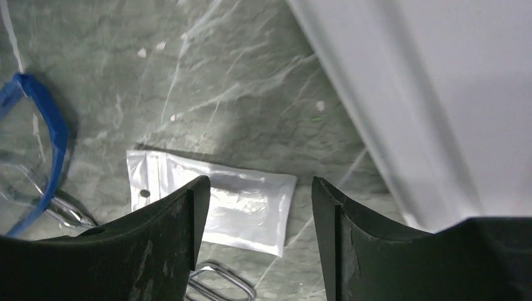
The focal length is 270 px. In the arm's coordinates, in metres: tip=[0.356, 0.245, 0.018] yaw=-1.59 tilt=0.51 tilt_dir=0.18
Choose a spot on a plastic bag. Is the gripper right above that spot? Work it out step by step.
Plastic bag: pixel (251, 194)
Spot straight below the gripper: (262, 177)
Offset right in the image ≈ -0.006 m
Offset up in the image ≈ -0.011 m
Image right, in the arm's axes = (cos(yaw), sin(yaw)) = (cos(-1.59), sin(-1.59)) = (-0.019, -1.000)
Image up, in the arm's axes = (-sin(yaw), cos(yaw)) = (1.000, -0.019)
Move = offset right × image right + offset up × image up = -0.006 × (-0.019, -1.000) + (-0.011) × (1.000, -0.019) = (-0.011, 0.006) m
New position = tip + move = (0.356, 0.245) + (-0.011, 0.006) = (0.345, 0.251) m
Distance to move = √((-0.011)² + 0.006²) = 0.013 m
Lined up (within 0.02 m)? 0.013 < 0.02, so yes
